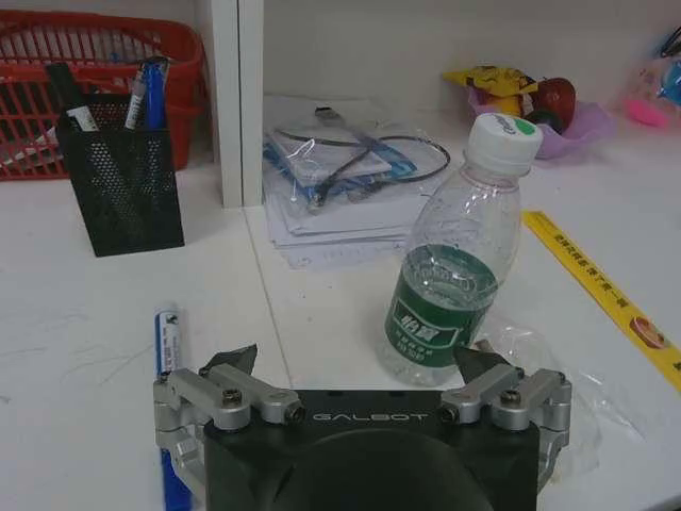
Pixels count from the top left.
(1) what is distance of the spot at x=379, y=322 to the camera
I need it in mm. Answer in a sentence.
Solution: The distance from the camera to the spot at x=379, y=322 is 329 mm.
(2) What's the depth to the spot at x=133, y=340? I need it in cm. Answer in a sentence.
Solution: From the lens, the spot at x=133, y=340 is about 28.9 cm away.
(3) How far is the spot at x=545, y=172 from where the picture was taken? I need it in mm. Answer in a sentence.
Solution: The distance between the lens and the spot at x=545, y=172 is 573 mm.
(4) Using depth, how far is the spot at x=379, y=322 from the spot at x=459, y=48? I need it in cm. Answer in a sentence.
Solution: The distance from the spot at x=379, y=322 to the spot at x=459, y=48 is 51.5 cm.
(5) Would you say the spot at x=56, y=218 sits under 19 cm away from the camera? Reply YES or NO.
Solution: NO
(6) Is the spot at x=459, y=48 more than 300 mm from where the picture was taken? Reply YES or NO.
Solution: YES
